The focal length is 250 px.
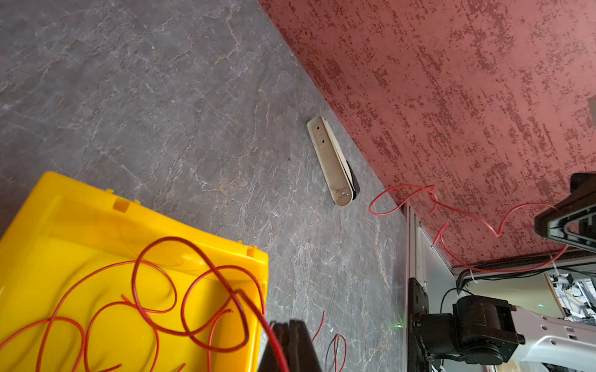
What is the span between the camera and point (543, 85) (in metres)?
0.477

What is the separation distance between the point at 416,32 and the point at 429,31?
23 mm

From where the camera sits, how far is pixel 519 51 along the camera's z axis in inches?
18.13

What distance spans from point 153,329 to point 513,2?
643 millimetres

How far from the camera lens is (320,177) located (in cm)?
44.0

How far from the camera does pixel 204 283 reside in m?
0.230

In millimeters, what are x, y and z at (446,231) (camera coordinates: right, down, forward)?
(421, 121, 735)

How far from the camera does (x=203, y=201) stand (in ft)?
0.858

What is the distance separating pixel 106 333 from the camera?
6.64 inches

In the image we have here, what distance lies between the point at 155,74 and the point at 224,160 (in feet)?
0.370

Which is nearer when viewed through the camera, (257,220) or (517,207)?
(257,220)

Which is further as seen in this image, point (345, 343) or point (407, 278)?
point (407, 278)

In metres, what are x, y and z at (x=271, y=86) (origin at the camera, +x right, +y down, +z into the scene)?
(-0.045, -0.155, 0.424)

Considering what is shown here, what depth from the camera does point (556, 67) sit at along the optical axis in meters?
0.457

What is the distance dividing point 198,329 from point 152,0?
0.348 metres

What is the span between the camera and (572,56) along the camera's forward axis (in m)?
0.444

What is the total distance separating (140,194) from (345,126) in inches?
20.40

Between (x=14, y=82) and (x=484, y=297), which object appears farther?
(x=484, y=297)

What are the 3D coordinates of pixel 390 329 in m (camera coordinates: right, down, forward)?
(0.159, 0.232, 0.440)

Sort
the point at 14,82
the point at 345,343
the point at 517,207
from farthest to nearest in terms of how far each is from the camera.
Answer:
the point at 517,207
the point at 345,343
the point at 14,82

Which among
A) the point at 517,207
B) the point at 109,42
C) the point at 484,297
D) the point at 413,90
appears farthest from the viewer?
the point at 517,207

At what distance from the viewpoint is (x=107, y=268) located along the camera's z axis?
179 millimetres

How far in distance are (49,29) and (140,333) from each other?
248 mm
